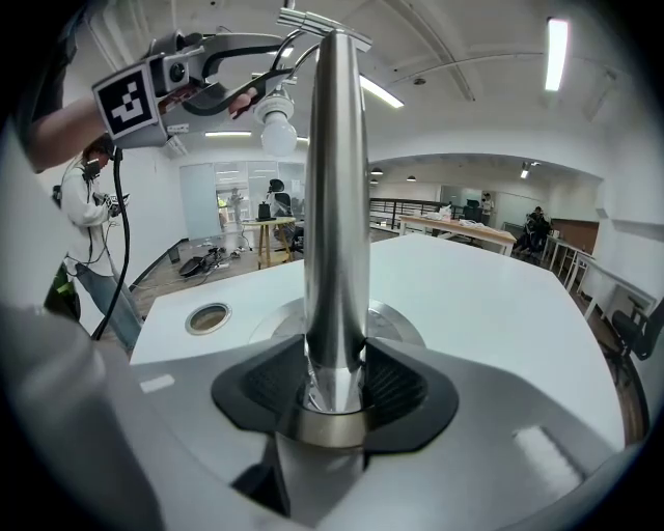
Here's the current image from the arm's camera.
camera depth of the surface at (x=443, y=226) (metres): 1.36
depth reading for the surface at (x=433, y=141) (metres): 2.74
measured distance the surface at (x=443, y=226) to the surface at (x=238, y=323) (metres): 1.73
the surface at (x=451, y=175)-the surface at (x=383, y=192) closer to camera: surface at (x=451, y=175)
